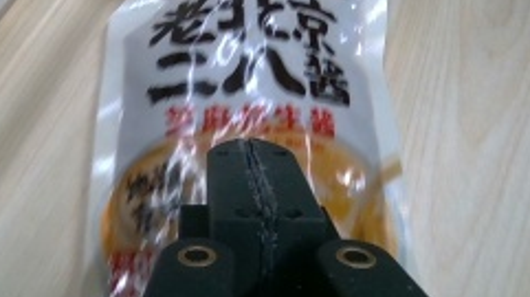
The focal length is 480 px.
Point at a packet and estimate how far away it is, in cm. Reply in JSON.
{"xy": [247, 27], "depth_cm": 13.6}
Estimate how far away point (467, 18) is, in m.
0.17
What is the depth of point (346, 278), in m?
0.06
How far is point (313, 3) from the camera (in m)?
0.14
